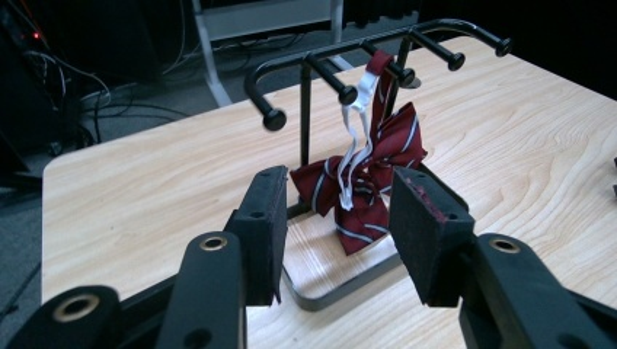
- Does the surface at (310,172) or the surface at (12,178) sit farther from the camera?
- the surface at (12,178)
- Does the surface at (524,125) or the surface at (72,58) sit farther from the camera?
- the surface at (72,58)
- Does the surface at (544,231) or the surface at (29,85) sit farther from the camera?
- the surface at (29,85)
